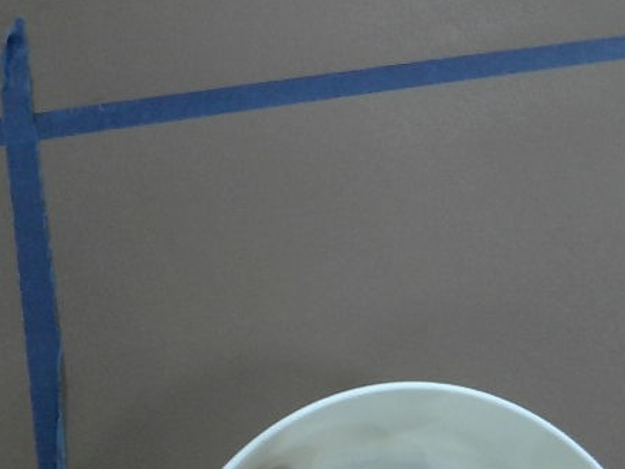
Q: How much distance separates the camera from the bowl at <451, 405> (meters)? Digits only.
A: 0.167
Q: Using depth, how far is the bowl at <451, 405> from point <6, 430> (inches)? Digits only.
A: 4.9
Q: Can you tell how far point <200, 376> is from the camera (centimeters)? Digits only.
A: 19.8
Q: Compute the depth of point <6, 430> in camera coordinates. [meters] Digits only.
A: 0.188
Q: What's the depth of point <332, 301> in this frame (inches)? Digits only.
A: 8.3
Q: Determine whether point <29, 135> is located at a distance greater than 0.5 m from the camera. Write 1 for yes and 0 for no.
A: 0
